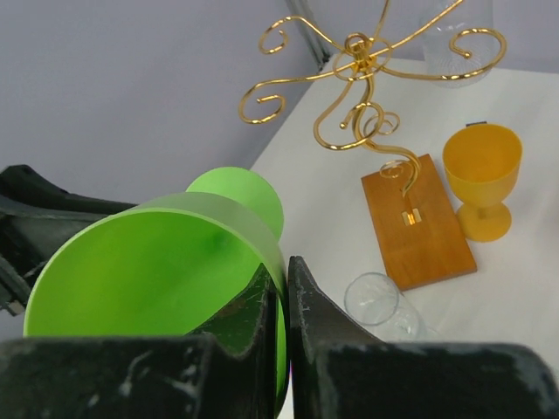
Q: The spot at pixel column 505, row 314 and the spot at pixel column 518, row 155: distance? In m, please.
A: Approximately 0.207 m.
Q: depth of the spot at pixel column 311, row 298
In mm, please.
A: About 98 mm from the camera.
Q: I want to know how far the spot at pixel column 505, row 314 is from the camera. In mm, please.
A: It's 468 mm away.
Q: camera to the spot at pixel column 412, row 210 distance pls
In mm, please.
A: About 575 mm.
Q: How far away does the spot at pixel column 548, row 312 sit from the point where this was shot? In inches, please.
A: Roughly 17.6 in.
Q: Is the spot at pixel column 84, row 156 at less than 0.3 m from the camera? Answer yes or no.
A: No
